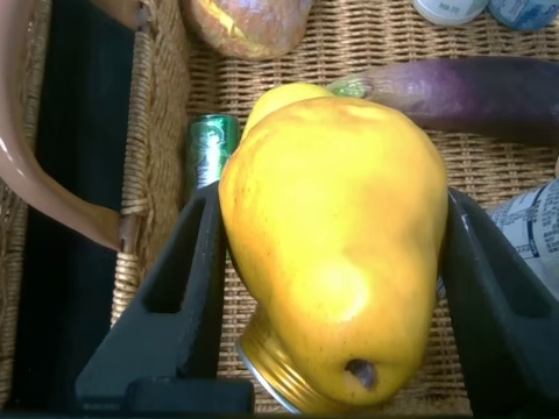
Can you tell how much farther the camera is from the spot at x=232, y=307 than from the spot at x=474, y=258? Reply in plain English.
=> 5.0 inches, approximately.
Can you tell how much farther the camera is from the spot at x=557, y=275 than from the spot at x=174, y=386? Reply in plain English.
=> 2.3 inches, approximately.
Estimate the camera's range to the spot at x=415, y=289. Reply in plain English.
=> Roughly 3.1 inches.
How far are the spot at x=169, y=185 and the spot at x=217, y=162 from each other? Reply in plain English.
=> ~1.2 inches
how far the spot at x=557, y=275 from the spot at x=174, y=386
Reply in plain English.
=> About 5.2 inches.
Please tell me the depth of the spot at x=217, y=162 as seen from the camera. Reply in plain English.
=> The camera is 8.5 inches from the spot at x=217, y=162.
how far away is the spot at x=169, y=185 from the camera in this shot
Reply in plain English.
=> Maybe 8.0 inches.
Next, the distance between the spot at x=474, y=258 and the spot at x=232, y=307. Reply in plain English.
=> The distance is about 6.1 inches.
